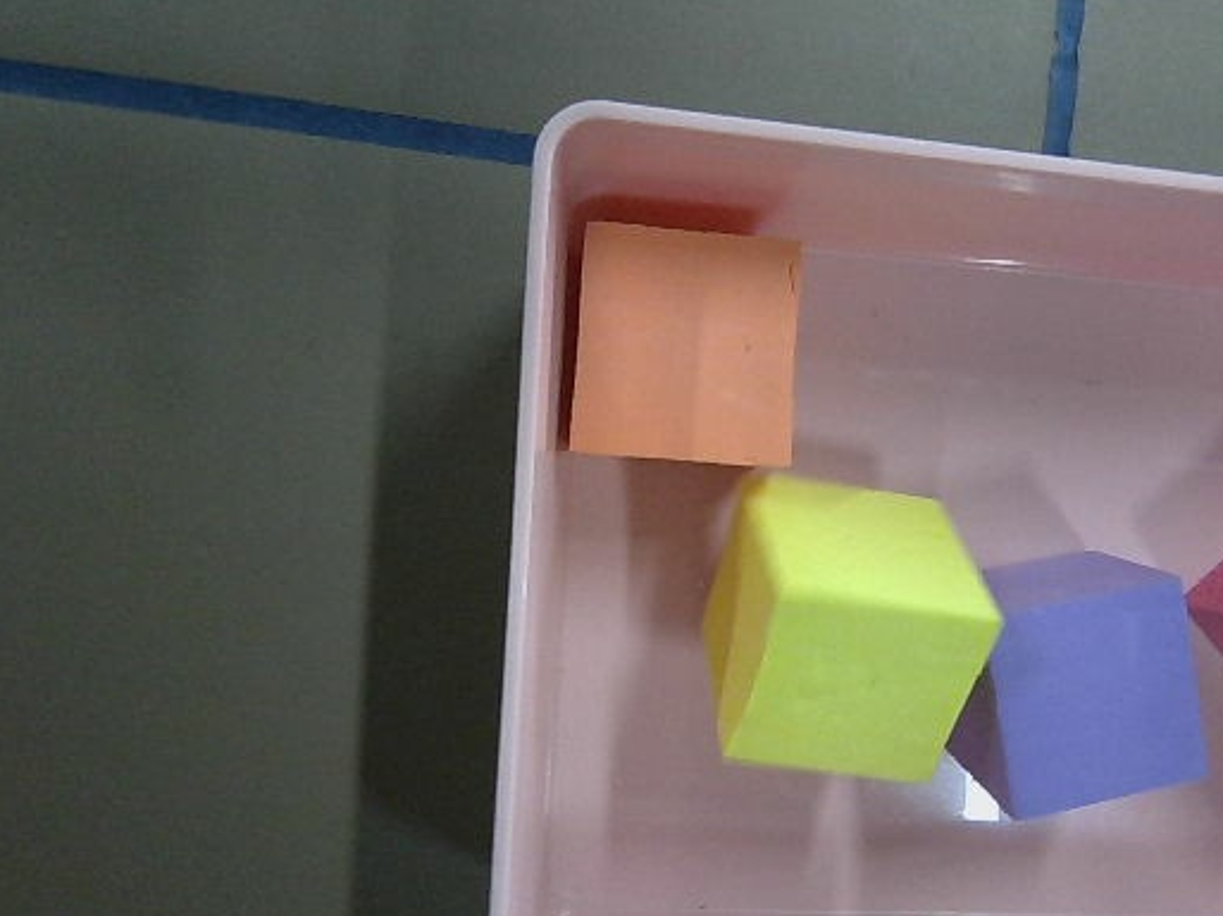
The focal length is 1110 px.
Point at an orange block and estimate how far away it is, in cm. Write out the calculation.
Location: (685, 313)
Edges: (678, 460), (696, 231)
Span in pixels = √((696 - 678)² + (460 - 231)²) = 230 px
True span ≈ 6.3 cm
Distance = focal length · true span / span in pixels = 1110 · 6.3 / 230 = 30.4 cm
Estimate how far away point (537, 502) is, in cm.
27.3
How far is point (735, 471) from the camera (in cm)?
36.6
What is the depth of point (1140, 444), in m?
0.39
